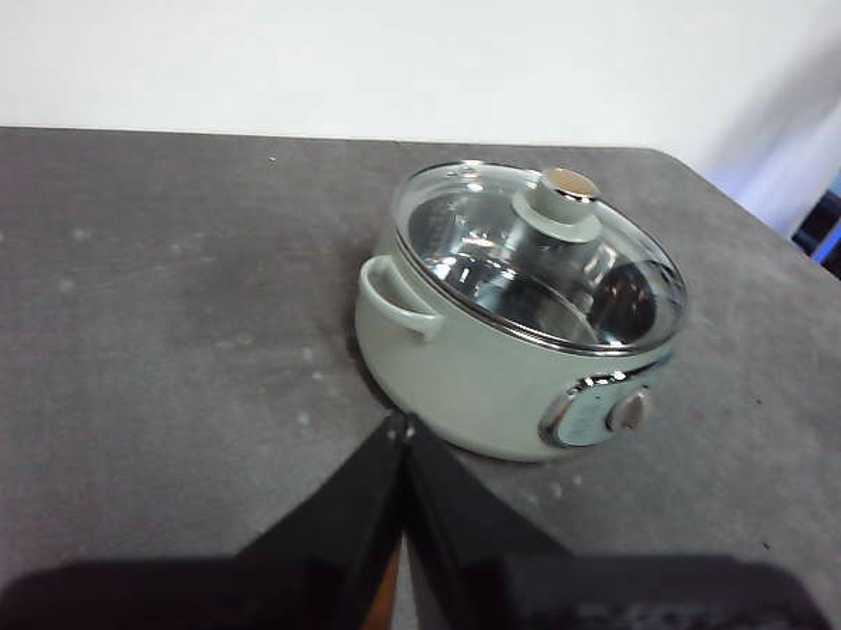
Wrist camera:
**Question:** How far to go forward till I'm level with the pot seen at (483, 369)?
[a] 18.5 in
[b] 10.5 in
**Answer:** b

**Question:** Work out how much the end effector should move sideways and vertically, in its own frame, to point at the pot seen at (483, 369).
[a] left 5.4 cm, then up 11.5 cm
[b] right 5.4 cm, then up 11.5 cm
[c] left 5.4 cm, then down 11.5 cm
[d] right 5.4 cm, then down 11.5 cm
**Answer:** d

